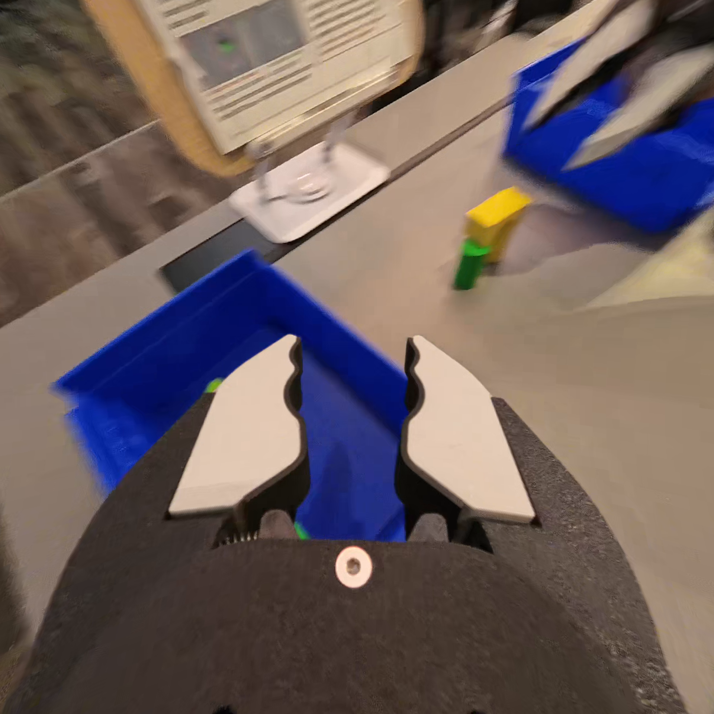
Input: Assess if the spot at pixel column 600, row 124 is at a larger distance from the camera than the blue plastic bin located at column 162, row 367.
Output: Yes
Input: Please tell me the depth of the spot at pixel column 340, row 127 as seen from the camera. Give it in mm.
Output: 457 millimetres
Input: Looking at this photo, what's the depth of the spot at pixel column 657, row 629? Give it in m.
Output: 0.231 metres
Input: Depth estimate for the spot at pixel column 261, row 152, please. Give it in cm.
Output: 32.3 centimetres
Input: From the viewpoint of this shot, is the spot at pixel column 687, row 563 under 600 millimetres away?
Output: Yes
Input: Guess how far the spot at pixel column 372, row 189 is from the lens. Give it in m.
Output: 0.488 metres
